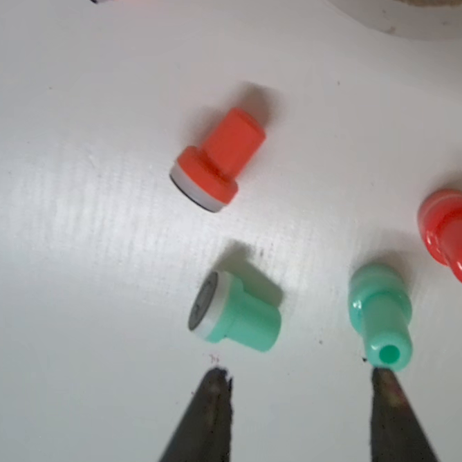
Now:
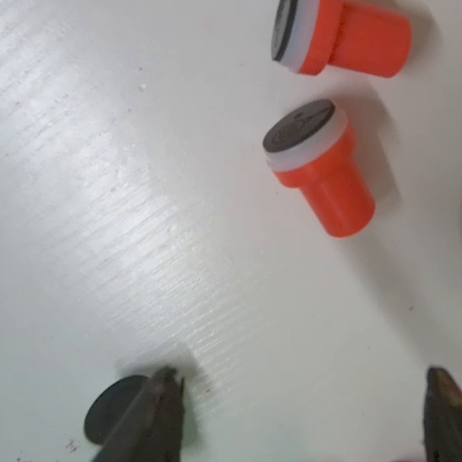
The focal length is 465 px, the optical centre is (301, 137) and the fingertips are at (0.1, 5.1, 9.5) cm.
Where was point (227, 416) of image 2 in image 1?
[291, 261]
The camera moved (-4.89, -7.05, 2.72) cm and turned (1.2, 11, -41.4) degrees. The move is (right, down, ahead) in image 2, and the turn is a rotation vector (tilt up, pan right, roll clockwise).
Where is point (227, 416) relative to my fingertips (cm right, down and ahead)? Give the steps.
Same point in image 1: (291, 261)
Lens distortion: small
With the camera's turn undone = (291, 261) rotated by (-1.2, -11, 41.4) degrees = (120, 205)
Parallax in y = 205 - 416 = -211 px
Pixels from centre = 205 - 137 = 68 px
Depth = (focal length × move down - pixels from centre × move ahead) / parallax = (465 × (-7.05) - 68 × 2.72) / (-211) = (-3278.25 - 184.96) / (-211) = -3463.21 / (-211) = 16.4 cm
Right of the camera ≈ -2.6 cm
Down from the camera ≈ 9.2 cm
From the fingertips = (right, down, depth) - fingertips = (-2.6, 9.2, 16.4) - (0.1, 5.1, 9.5) = (-2.7, 4.1, 6.9) cm
Between the fingers? no
